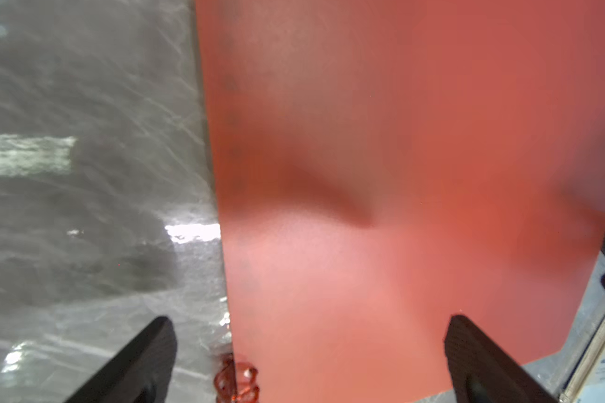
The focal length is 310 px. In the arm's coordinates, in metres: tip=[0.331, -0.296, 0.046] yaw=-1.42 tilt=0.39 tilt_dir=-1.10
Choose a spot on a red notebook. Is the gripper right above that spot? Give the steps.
Red notebook: at (423, 49)
Where the gripper would land: (286, 272)
Offset right in the picture ≈ 0.051 m
Offset up in the picture ≈ 0.076 m
Picture right, in the arm's axes = (cos(yaw), sin(yaw)) = (cos(-1.42), sin(-1.42)) = (0.150, -0.989)
Picture up, in the arm's axes = (-sin(yaw), cos(yaw)) = (0.989, 0.150)
Move = offset right * picture right + offset up * picture up = 0.051 * (0.150, -0.989) + 0.076 * (0.989, 0.150) = (0.083, -0.039) m
Goal = tip + move = (0.331, -0.296) + (0.083, -0.039) = (0.414, -0.335) m
Distance to move = sqrt(0.083^2 + (-0.039)^2) = 0.092 m
Lined up (within 0.02 m)? 0.092 >= 0.02, so no
